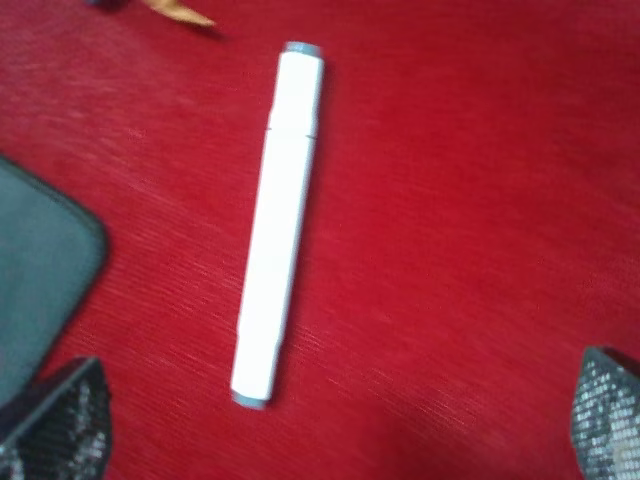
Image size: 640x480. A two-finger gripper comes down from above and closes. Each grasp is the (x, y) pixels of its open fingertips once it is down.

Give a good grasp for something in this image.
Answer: [[230, 217], [327, 233]]

